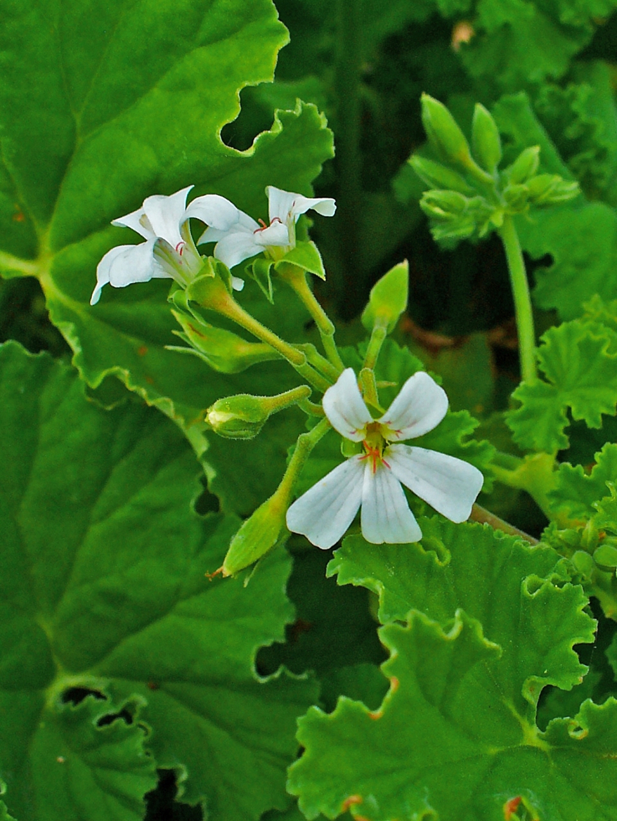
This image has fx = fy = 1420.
Operator: Depth estimate for the green flower bud @ [219, 346], please. A rough figure will do. Tell me briefly.
Robot: Roughly 7 inches.
Operator: Which is further into the scene, the green stem @ [520, 300] or the umbel of flowers @ [318, 370]? Tell me briefly.
Robot: Farther: the green stem
Operator: How far is the green stem @ [520, 300] located from the white flower @ [385, 468]? A rough figure will do. Tell me briefly.
Robot: Around 2 inches, point to point.
Operator: Report the depth value at the flower cluster @ [220, 230]. A rough figure will do. Tell me briefly.
Robot: Looks like 7 inches.
Operator: Identify the one closer to the camera: the white flower @ [385, 468] or the spot at [182, 38]. Tell me briefly.
Robot: The white flower @ [385, 468] is the nearer one.
